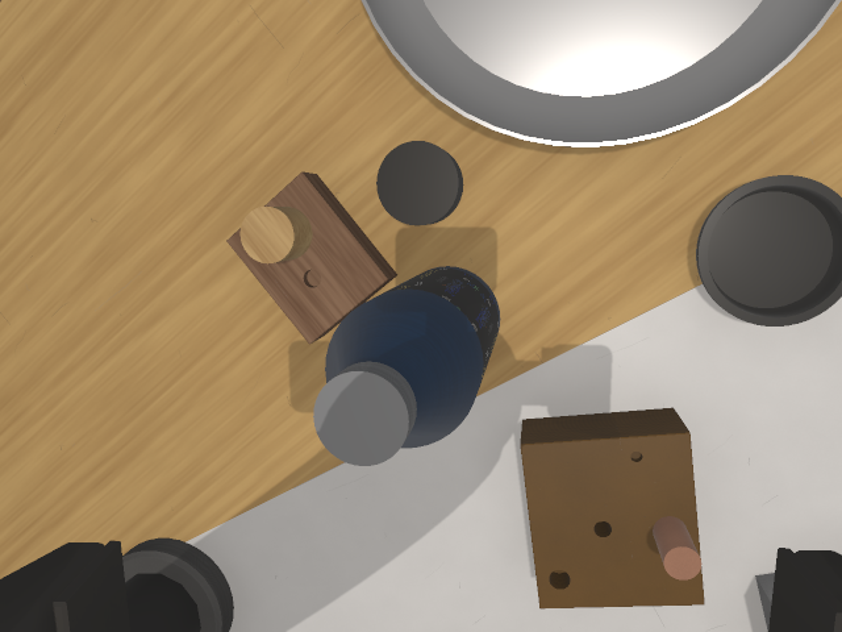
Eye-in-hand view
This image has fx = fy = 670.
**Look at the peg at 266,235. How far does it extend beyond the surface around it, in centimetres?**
about 2.8 cm

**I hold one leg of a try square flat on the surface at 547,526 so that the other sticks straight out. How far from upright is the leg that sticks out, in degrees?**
about 0 degrees

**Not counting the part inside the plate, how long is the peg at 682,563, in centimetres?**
about 3.2 cm

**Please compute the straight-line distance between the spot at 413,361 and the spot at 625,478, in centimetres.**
about 17.4 cm

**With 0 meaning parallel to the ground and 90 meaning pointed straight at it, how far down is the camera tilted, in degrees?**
about 77 degrees

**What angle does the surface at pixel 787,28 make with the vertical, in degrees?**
about 58 degrees

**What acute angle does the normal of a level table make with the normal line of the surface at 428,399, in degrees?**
about 66 degrees

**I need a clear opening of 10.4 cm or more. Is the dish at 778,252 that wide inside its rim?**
no

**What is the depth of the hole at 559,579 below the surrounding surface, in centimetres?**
about 1.7 cm

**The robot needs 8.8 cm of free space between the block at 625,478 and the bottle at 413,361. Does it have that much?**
no

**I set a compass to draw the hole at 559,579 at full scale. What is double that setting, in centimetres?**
about 1.1 cm

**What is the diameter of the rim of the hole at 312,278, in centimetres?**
about 1.0 cm

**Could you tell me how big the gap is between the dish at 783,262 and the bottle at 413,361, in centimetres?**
about 10.7 cm

